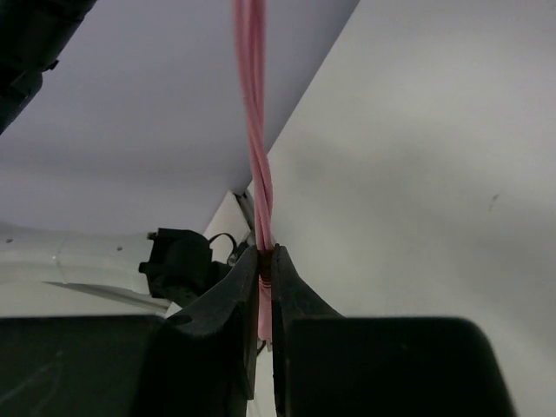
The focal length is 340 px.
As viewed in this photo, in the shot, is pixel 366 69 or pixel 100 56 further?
pixel 100 56

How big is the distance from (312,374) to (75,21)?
0.277 meters

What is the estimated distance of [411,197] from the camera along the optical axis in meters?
0.315

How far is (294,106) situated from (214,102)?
15.9 cm

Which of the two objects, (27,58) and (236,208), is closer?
(27,58)

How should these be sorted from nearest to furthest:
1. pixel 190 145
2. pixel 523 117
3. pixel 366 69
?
pixel 523 117, pixel 366 69, pixel 190 145

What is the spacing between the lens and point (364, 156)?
39.7 centimetres

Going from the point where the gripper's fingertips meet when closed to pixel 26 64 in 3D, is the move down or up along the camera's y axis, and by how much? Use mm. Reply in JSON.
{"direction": "up", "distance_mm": 118}

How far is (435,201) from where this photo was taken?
0.951 feet

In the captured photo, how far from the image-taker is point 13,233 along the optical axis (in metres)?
0.390

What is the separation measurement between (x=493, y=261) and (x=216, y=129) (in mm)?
543

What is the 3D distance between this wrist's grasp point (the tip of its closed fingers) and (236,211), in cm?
50.3

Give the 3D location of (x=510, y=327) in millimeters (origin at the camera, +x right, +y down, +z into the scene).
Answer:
(141, 71, 208)

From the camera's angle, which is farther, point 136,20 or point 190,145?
point 190,145

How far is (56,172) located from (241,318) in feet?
2.250

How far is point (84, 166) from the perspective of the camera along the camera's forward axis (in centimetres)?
63.2

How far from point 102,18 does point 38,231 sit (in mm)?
360

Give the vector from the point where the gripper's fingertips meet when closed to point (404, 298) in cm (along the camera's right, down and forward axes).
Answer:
(10.7, 5.2, 13.1)

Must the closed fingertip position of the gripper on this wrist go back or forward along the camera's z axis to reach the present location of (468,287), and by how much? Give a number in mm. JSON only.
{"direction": "forward", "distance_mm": 90}

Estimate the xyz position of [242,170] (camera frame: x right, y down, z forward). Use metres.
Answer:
(-0.077, -0.084, 0.715)

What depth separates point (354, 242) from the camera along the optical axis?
35.6 cm

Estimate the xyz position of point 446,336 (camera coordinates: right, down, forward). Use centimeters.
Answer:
(1.6, 1.2, 3.2)

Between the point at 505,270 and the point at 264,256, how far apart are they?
0.593ft

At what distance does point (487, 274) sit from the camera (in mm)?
231

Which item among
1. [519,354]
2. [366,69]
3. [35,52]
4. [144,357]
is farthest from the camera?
[366,69]

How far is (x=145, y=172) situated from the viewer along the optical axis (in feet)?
2.185

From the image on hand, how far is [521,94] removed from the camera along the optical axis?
26.1 centimetres
